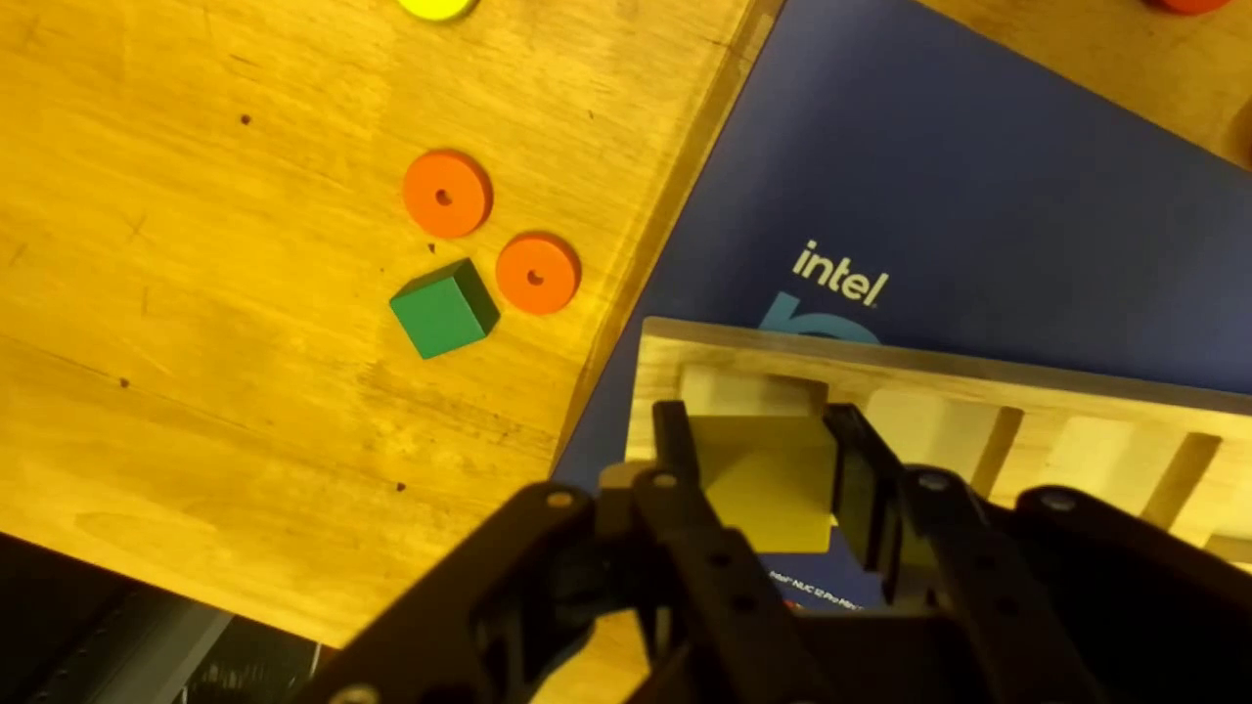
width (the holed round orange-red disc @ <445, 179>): 37 millimeters
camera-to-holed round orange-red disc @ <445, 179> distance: 300 millimeters
